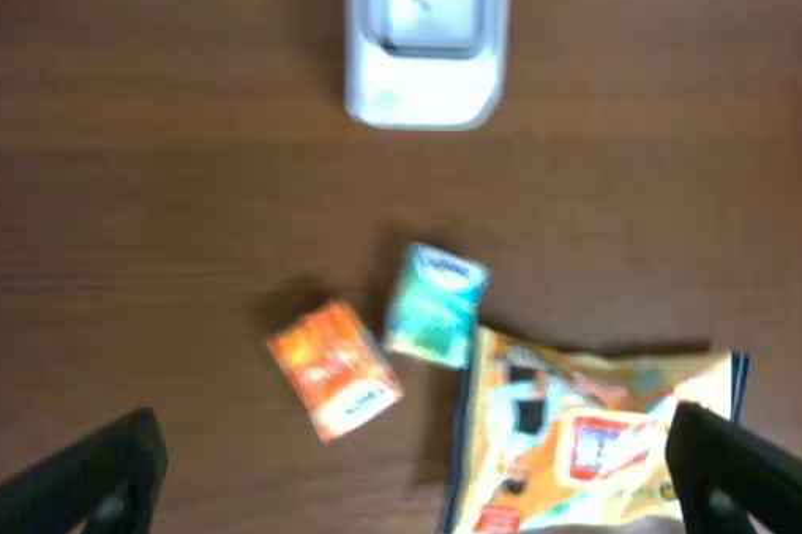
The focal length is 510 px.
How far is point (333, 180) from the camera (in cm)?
35.6
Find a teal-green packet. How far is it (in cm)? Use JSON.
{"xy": [444, 282], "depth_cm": 33.3}
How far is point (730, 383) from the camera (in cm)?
37.4
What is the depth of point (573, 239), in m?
0.39
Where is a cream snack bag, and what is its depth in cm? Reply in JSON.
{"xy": [564, 414], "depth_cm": 32.4}
